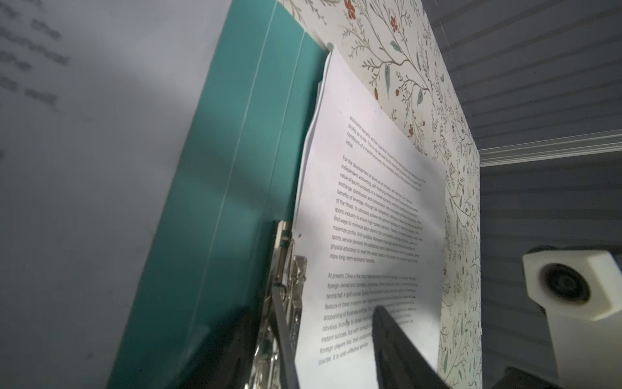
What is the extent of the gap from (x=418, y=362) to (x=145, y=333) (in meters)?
0.09

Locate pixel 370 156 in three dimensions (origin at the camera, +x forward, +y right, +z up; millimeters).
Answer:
(176, 48, 29)

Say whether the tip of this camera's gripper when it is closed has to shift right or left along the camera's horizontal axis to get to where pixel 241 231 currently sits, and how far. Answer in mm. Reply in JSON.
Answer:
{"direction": "left", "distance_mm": 30}

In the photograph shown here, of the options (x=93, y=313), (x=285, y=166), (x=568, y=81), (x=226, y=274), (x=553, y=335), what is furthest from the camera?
(x=568, y=81)

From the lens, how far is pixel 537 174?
0.60 meters

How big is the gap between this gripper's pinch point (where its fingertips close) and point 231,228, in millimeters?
50

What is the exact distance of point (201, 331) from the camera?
0.276 feet

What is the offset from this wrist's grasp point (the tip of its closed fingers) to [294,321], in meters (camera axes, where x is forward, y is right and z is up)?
(0.012, -0.007, -0.006)

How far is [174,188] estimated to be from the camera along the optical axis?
3.13 inches

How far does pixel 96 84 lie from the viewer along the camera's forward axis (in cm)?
6.6

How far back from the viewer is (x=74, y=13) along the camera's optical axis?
0.06 m

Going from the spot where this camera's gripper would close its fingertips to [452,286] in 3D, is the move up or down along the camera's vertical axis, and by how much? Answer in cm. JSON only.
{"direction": "down", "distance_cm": 8.9}

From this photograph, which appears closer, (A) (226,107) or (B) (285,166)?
(A) (226,107)

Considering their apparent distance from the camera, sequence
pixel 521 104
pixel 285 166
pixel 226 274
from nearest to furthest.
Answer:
pixel 226 274 < pixel 285 166 < pixel 521 104

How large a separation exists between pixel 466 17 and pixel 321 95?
1.294 ft

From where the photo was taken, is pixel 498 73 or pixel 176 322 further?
pixel 498 73

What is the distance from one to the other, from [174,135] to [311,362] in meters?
0.12

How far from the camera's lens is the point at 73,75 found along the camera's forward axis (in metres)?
0.06

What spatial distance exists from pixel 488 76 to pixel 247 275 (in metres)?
0.58

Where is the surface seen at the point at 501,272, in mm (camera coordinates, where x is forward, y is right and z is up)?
(596, 522, -199)

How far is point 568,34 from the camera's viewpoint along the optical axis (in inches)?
13.74

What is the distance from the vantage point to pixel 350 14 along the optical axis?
0.17 meters

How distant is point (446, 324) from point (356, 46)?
37.3cm

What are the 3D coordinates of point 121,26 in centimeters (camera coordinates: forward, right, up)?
(7.1, -6.2, 5.1)

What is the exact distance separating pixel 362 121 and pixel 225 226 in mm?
126

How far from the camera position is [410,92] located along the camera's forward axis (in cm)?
26.0

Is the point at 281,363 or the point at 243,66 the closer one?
the point at 281,363
